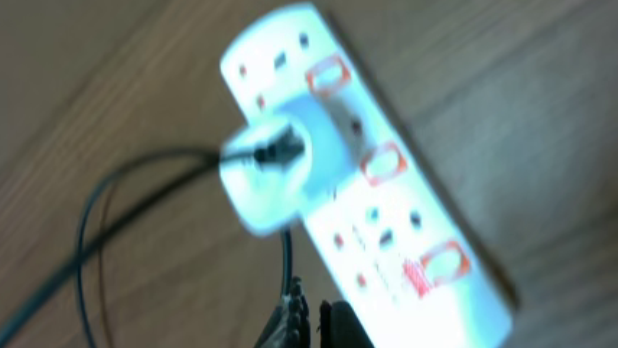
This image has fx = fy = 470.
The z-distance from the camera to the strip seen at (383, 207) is 228 mm.
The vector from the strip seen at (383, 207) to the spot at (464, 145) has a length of 52 mm.
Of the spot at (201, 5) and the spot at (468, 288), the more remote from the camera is the spot at (201, 5).
